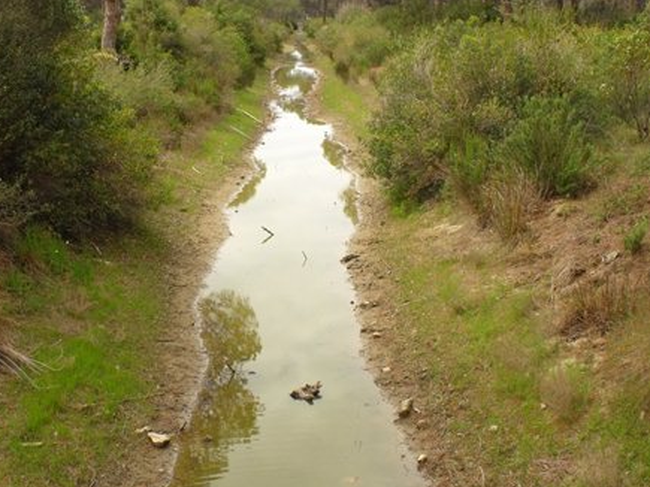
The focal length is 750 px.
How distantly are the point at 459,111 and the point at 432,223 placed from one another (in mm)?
2139

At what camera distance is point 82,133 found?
449 inches

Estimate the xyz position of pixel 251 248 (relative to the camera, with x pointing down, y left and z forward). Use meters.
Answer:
(0.10, 1.39, 14.23)

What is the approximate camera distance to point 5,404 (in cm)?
765

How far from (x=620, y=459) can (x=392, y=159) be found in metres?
9.03

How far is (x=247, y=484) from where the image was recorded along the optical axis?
7338mm

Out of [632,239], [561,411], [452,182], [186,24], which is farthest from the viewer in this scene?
[186,24]

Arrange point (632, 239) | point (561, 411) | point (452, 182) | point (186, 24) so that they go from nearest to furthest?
point (561, 411)
point (632, 239)
point (452, 182)
point (186, 24)

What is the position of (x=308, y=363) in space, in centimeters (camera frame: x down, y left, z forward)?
(156, 22, 983)

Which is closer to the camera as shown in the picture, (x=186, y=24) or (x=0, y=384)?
(x=0, y=384)

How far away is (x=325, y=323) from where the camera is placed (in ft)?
36.1

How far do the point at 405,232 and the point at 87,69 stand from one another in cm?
606

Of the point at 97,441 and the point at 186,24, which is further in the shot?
the point at 186,24

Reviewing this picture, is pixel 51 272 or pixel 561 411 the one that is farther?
pixel 51 272

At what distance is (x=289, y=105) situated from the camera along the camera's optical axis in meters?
32.0

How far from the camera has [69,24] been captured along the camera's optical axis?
11.3 meters

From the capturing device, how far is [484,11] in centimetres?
3033

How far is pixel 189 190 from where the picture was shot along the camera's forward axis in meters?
16.8

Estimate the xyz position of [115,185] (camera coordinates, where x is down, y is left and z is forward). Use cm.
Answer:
(-95, 344, 1230)

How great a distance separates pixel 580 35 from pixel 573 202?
21.6 feet

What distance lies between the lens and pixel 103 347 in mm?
9292

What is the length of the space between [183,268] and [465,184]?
497 centimetres

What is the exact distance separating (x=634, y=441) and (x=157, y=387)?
5.24 m
